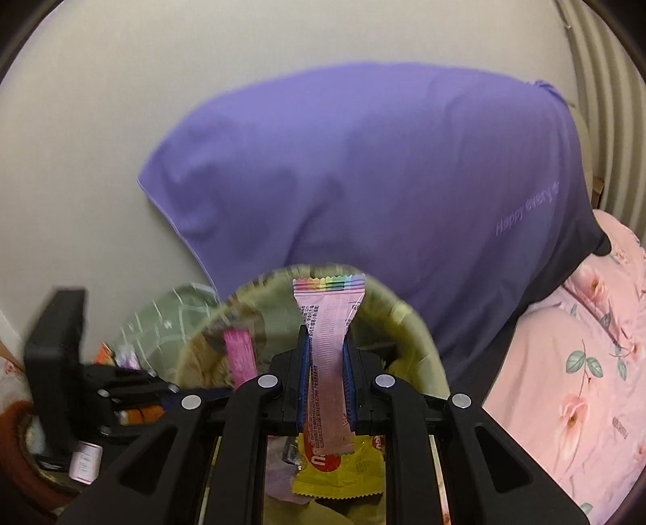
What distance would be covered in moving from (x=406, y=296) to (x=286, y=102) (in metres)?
0.270

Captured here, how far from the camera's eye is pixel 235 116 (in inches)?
8.51

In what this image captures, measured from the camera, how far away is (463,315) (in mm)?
352

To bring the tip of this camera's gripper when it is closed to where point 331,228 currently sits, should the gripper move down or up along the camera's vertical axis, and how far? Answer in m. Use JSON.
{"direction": "up", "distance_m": 0.077}

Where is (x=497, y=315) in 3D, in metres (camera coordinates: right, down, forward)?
(0.290, 0.074, 0.338)

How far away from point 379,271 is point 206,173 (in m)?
0.215

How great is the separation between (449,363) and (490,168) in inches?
12.05

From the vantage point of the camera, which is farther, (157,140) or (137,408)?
(157,140)

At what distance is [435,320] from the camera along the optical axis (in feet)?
1.135

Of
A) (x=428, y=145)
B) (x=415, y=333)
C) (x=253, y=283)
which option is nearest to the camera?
(x=415, y=333)

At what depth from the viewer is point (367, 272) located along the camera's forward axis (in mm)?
259

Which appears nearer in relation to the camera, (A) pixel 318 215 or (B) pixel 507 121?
(A) pixel 318 215

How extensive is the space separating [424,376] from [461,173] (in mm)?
264

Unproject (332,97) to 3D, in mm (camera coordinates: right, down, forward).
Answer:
(9, -189, 223)

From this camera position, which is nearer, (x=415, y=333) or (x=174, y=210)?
(x=415, y=333)

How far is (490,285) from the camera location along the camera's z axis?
34.7 cm

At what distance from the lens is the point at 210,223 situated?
0.253 meters

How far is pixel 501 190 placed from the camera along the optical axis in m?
0.296

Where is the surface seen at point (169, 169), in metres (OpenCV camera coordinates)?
(-0.181, -0.118, 0.231)

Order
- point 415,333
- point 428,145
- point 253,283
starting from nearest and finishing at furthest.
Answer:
point 415,333 < point 253,283 < point 428,145

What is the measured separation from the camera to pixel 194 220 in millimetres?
256

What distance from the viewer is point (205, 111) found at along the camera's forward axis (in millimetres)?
219

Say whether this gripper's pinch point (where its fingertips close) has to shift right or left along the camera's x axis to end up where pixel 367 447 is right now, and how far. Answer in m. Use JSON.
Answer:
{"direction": "right", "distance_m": 0.028}

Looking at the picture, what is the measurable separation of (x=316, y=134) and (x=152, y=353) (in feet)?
1.129

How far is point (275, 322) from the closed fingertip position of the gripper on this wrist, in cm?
8.0

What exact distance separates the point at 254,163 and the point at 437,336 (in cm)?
35.3

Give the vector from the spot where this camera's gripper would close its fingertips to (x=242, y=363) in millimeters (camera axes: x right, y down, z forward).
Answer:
(-61, 32, 39)
